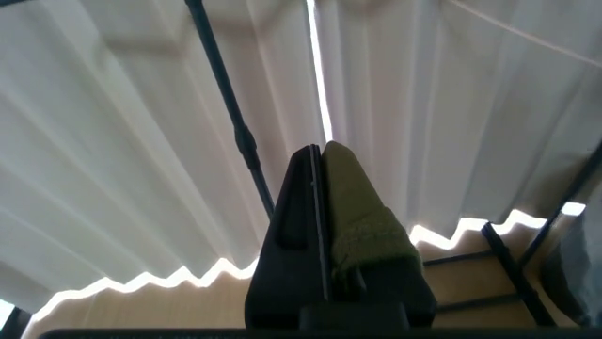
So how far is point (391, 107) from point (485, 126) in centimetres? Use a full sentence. Measured point to point, point (391, 107) and point (485, 126) are 27.7 cm apart.
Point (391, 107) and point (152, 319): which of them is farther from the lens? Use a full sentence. In terms of distance to the camera, between point (391, 107) and point (152, 319) the larger belongs to point (152, 319).
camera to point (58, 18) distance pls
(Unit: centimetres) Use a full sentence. Seen from the camera, point (58, 18) lies at a depth of 55.4 cm.
